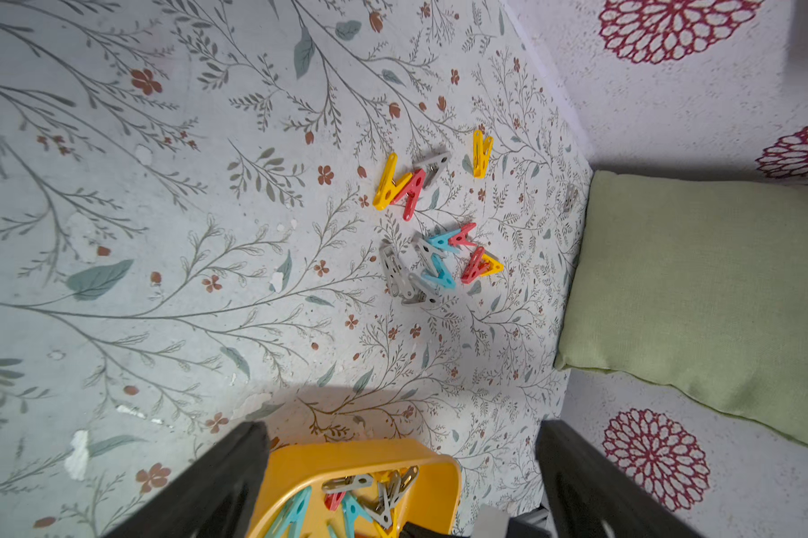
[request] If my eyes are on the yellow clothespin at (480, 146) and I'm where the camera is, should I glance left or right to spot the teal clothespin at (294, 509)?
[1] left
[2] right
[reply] [1] left
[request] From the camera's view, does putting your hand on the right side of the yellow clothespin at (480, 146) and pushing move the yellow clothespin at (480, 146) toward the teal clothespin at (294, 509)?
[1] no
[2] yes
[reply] [2] yes
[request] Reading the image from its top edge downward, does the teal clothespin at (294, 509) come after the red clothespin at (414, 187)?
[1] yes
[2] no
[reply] [1] yes
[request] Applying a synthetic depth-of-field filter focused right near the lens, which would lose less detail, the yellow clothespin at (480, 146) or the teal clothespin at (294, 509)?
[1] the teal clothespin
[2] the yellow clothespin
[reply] [1] the teal clothespin
